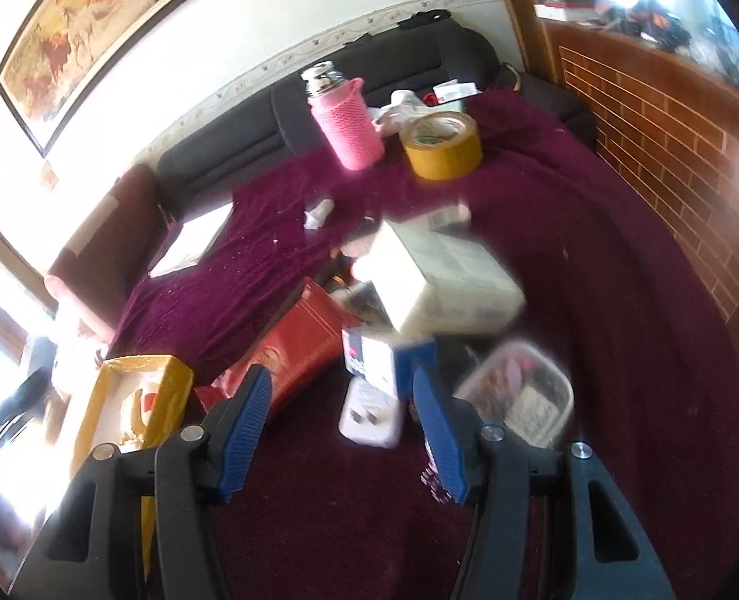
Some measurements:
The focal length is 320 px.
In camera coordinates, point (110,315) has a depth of 1.104 m.
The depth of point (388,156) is 0.470 m.
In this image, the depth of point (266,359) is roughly 0.261 m.
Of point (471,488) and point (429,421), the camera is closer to point (471,488).
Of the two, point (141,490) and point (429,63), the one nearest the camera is point (141,490).
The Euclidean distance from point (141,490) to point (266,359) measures 0.206 m.
